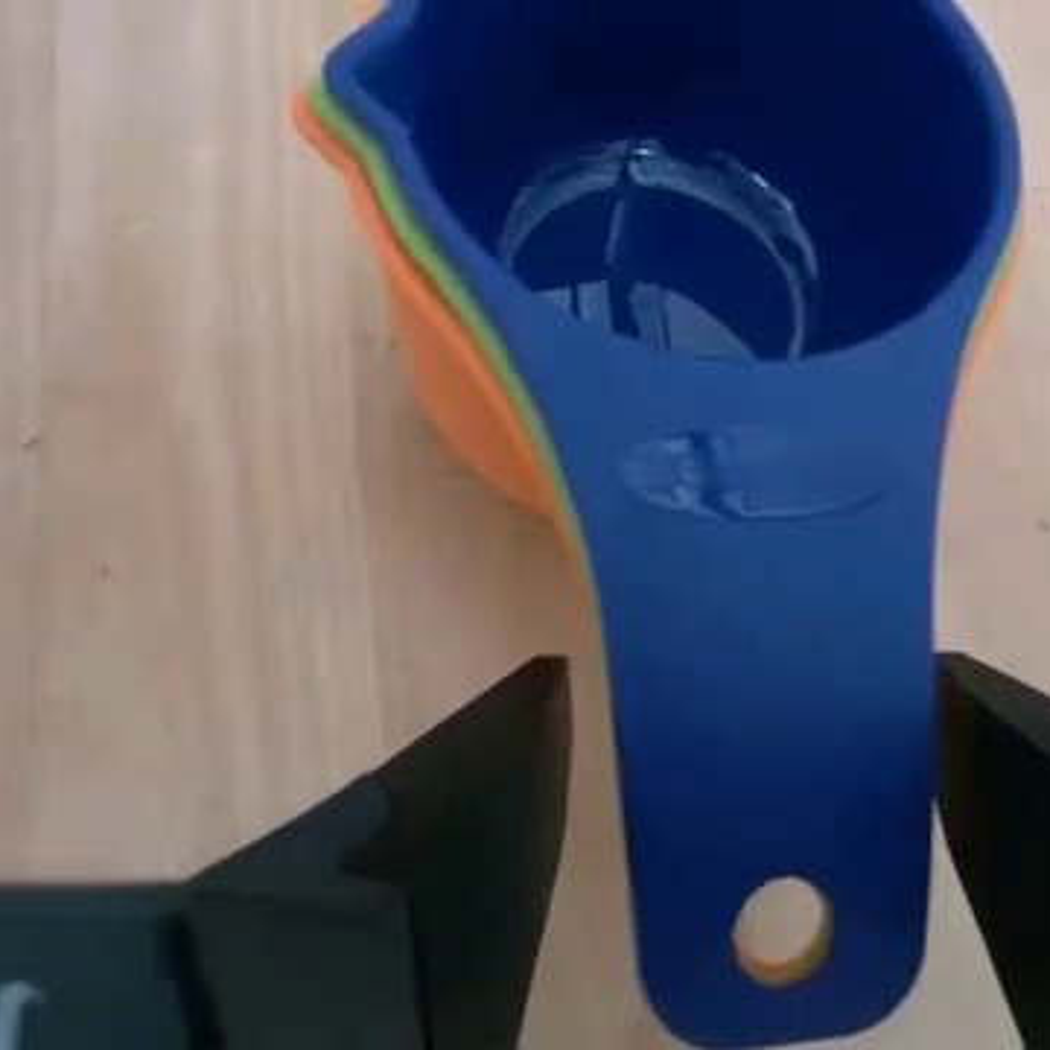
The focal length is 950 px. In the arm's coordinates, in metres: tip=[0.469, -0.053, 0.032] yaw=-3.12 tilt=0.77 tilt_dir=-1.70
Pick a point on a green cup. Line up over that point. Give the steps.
Green cup: pixel (398, 214)
Spot straight below the gripper: (741, 692)
Offset right in the image ≈ -0.040 m
Offset up in the image ≈ 0.040 m
Image right, in the arm's axes = (cos(yaw), sin(yaw)) = (cos(-3.12), sin(-3.12)) = (-1.000, -0.022)
Image up, in the arm's axes = (-sin(yaw), cos(yaw)) = (0.022, -1.000)
Move = offset right · image right + offset up · image up = -0.040 · (-1.000, -0.022) + 0.040 · (0.022, -1.000) = (0.041, -0.039) m
New position = tip + move = (0.469, -0.053) + (0.041, -0.039) = (0.510, -0.092) m
Distance to move = √(0.041² + (-0.039)²) = 0.057 m
Lined up to begin with (within 0.02 m)? 0.057 ≥ 0.02, so no
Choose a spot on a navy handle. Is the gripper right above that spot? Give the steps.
Navy handle: pixel (768, 643)
Spot straight below the gripper: (741, 692)
Offset right in the image ≈ -0.003 m
Offset up in the image ≈ -0.001 m
Image right, in the arm's axes = (cos(yaw), sin(yaw)) = (cos(-3.12), sin(-3.12)) = (-1.000, -0.022)
Image up, in the arm's axes = (-sin(yaw), cos(yaw)) = (0.022, -1.000)
Move = offset right · image right + offset up · image up = -0.003 · (-1.000, -0.022) + (-0.001) · (0.022, -1.000) = (0.003, 0.001) m
New position = tip + move = (0.469, -0.053) + (0.003, 0.001) = (0.472, -0.052) m
Distance to move = √(0.003² + 0.001²) = 0.003 m
Lined up (within 0.02 m)? 0.003 < 0.02, so yes
